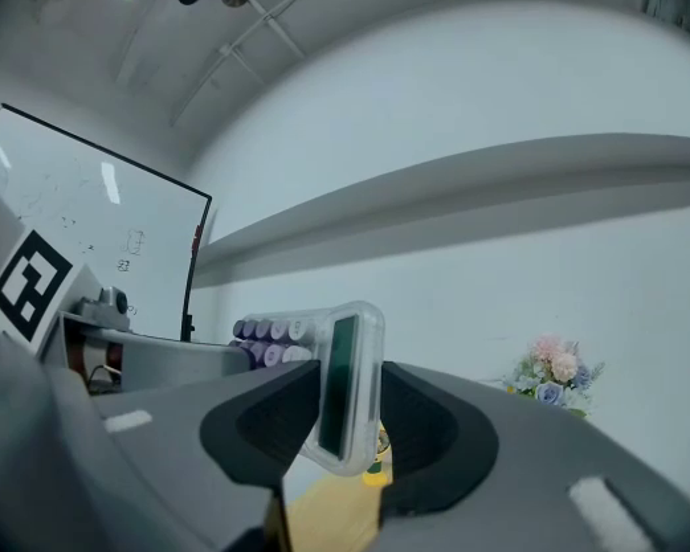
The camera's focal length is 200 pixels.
lens-to-calculator near column 347, row 385 distance (centimetres): 10
Euclidean the spot at column 228, row 283–the calculator near column 347, row 385 (centimetres): 103
farther from viewpoint the spot at column 228, row 283 vs the spot at column 334, row 261: spot at column 228, row 283
farther from camera (the spot at column 237, row 205 vs the spot at column 392, row 168): spot at column 237, row 205
lens-to-spot at column 462, row 264 distance (centimetres): 45
